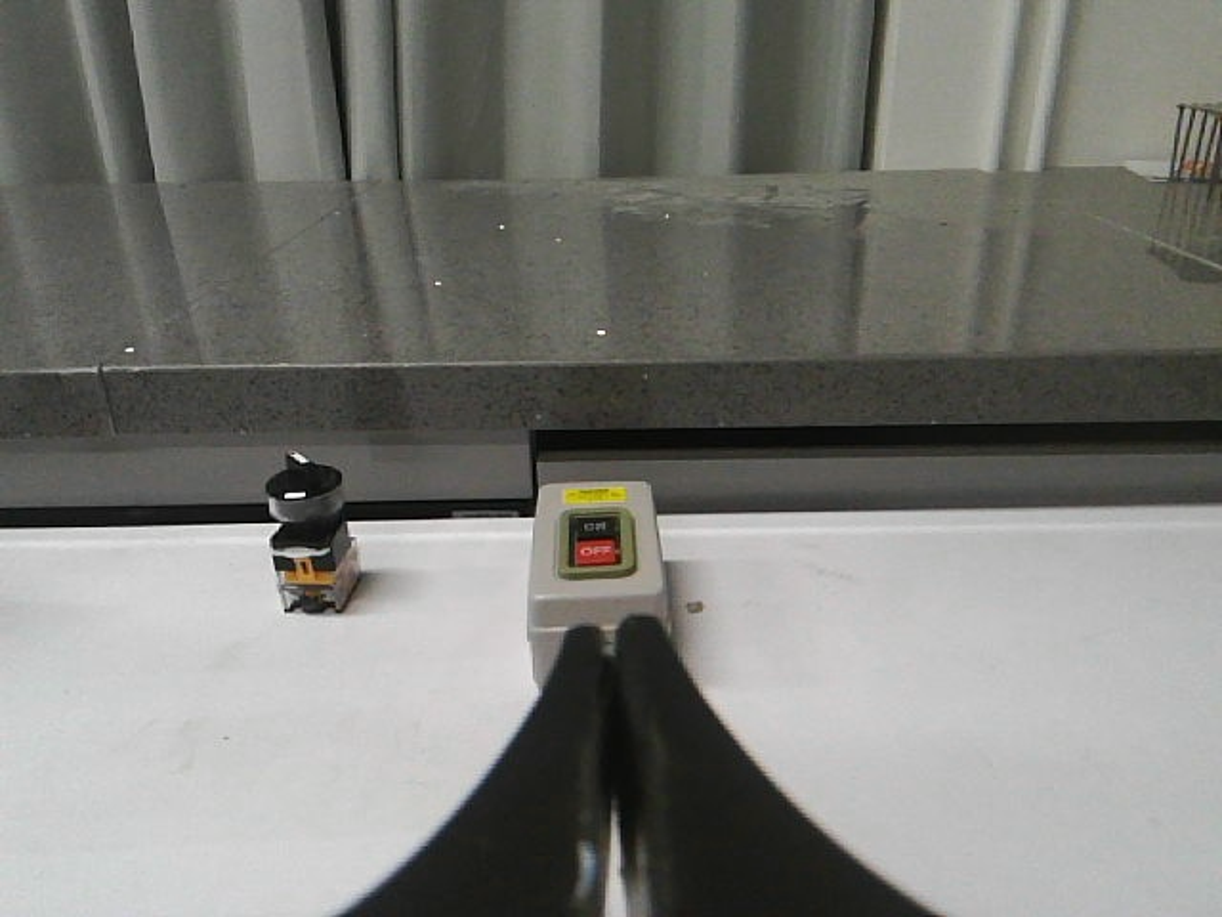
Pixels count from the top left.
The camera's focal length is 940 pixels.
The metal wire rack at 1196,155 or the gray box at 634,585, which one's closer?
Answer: the gray box
